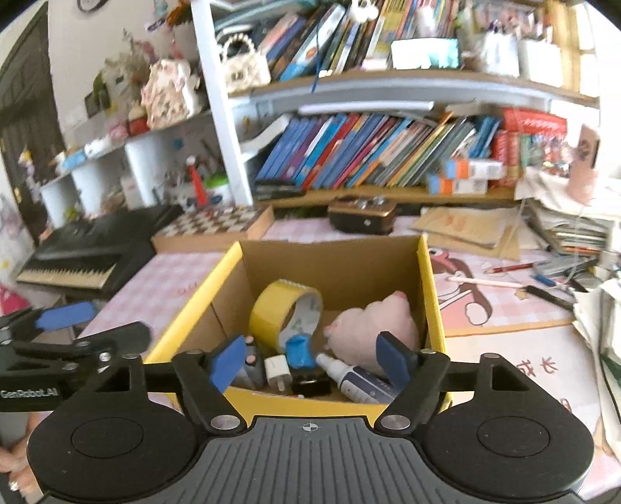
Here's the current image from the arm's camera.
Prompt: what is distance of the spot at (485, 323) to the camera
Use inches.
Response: ~12.9in

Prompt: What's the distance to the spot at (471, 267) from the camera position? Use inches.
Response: ~16.8in

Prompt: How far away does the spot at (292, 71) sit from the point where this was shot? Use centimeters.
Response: ~55.0cm

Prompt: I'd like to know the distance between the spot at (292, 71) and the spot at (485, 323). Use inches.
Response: ~24.8in

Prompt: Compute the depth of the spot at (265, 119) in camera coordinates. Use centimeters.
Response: ~81.2cm

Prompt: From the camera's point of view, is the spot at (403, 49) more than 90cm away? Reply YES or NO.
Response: NO

